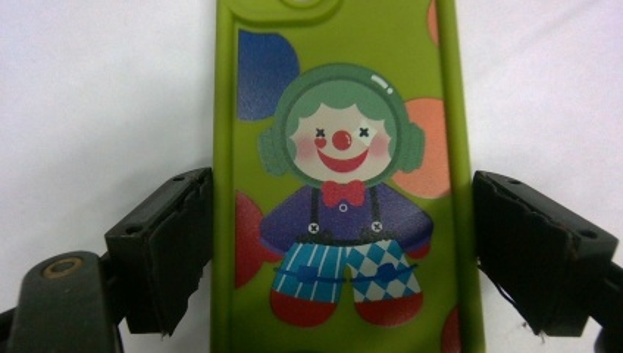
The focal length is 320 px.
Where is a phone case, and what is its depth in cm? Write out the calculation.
Position in the image: (344, 274)
Edges: (215, 176), (469, 176)
Size in the image = 469 - 215 = 254 px
Real size ≈ 6.9 cm
Depth = focal length × real size / size in the image = 320 × 6.9 / 254 = 8.7 cm
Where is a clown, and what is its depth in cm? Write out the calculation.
Position in the image: (344, 230)
Edges: (344, 65), (347, 281)
Size in the image = √((347 - 344)² + (281 - 65)²) = 216 px
Real size ≈ 5.9 cm
Depth = focal length × real size / size in the image = 320 × 5.9 / 216 = 8.7 cm
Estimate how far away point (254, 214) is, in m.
0.086
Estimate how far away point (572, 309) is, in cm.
6.0
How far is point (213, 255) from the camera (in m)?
0.085
